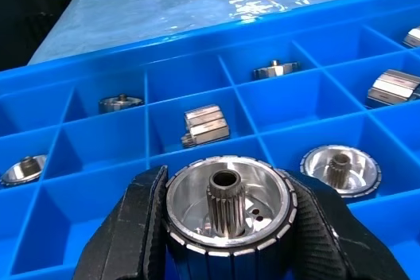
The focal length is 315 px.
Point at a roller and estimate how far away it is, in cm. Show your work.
Position in the image: (225, 227)
Opposite edges: (164, 221), (292, 234)
Size in the image = sqrt((292 - 164)**2 + (234 - 221)**2) = 129 px
Physical size ~ 3.1 cm
Distance from the camera = focal length * physical size / size in the image = 315 * 3.1 / 129 = 7.6 cm
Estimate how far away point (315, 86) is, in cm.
18.6
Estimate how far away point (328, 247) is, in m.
0.063
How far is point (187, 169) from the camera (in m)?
0.086
